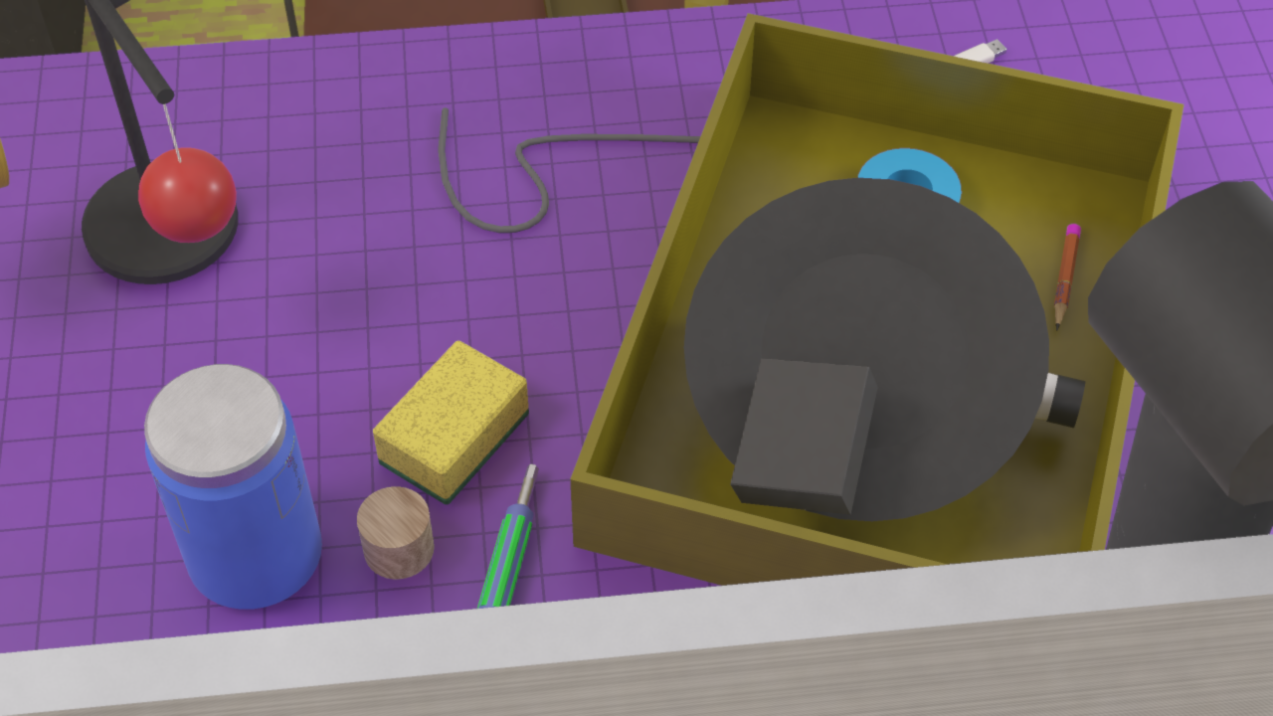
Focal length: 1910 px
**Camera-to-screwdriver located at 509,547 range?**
113.5 cm.

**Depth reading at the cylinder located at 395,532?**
111.9 cm.

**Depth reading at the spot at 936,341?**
115.4 cm.

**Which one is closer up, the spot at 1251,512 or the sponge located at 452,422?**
The spot at 1251,512.

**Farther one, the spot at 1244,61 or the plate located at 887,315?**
The spot at 1244,61.

